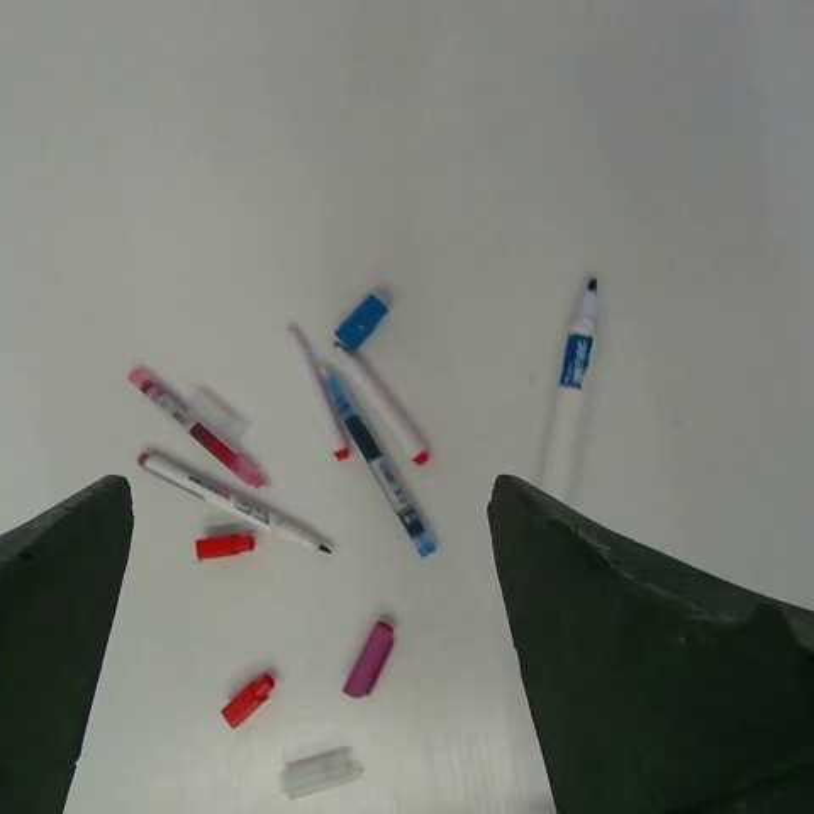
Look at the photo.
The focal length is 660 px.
<question>Rotating the picture 90 degrees counterclockwise, which would sit farther right, the red pen cap at (250, 699) or the blue cap at (358, 326)?
1. the blue cap
2. the red pen cap</question>
<answer>2.</answer>
<question>If the red pen cap at (250, 699) swapped spots with whatever lies at the centre of the frame, would the centre item head left or right?
1. right
2. left</question>
<answer>2.</answer>
